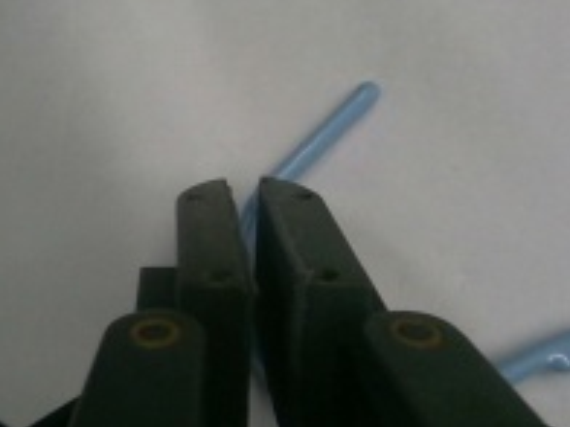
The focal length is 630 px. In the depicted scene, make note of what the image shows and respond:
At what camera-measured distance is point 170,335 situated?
68 mm

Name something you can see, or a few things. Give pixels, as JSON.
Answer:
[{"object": "hanger", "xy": [318, 143]}]

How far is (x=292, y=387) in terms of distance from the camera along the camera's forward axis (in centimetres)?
7.7

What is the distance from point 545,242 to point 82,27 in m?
0.096

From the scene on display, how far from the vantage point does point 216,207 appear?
0.092 meters

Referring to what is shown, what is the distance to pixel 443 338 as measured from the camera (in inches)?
2.85

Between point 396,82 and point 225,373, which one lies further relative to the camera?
point 396,82

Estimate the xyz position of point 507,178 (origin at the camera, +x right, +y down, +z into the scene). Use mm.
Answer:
(39, -6, 121)

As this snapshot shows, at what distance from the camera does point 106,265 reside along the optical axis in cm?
11.0

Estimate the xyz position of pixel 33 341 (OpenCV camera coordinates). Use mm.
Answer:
(-44, 22, 105)

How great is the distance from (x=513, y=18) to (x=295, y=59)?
4.3cm

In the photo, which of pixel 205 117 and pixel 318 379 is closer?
pixel 318 379

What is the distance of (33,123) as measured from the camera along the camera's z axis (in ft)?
0.383

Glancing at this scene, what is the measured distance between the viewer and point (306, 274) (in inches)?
2.98

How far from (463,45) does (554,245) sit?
4.1cm

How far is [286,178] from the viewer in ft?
0.383

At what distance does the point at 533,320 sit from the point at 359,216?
33 millimetres

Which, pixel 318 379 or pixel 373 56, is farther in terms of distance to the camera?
pixel 373 56
